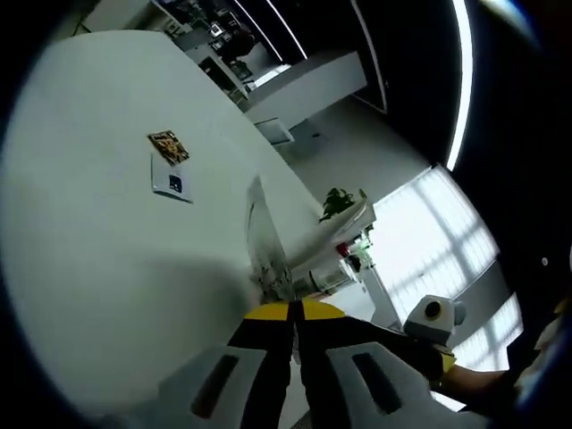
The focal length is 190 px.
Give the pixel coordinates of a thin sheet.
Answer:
(264,241)

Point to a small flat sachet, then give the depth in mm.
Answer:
(168, 146), 227 mm

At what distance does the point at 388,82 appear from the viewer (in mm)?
2263

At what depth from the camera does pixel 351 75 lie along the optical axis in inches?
94.56

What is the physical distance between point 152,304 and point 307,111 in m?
3.271

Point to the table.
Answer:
(88, 223)

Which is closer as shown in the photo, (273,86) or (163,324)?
(163,324)

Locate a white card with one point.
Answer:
(172, 183)

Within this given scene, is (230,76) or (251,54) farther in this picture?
(251,54)

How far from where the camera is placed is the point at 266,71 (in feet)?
15.527

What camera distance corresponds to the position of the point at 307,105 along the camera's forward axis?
8.986 feet

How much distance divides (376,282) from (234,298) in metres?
2.370

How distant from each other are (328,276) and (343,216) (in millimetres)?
73

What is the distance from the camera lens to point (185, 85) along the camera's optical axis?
39.7cm

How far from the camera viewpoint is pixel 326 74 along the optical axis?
231.8cm

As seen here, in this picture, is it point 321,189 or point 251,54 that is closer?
point 321,189

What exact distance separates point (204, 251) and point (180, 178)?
0.108 m

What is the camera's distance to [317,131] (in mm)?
3430

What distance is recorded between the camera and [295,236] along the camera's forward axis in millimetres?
559

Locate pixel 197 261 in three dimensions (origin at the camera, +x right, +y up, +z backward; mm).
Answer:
(-101, -51, -184)

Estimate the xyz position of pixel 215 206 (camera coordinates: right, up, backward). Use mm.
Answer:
(-115, 13, -276)
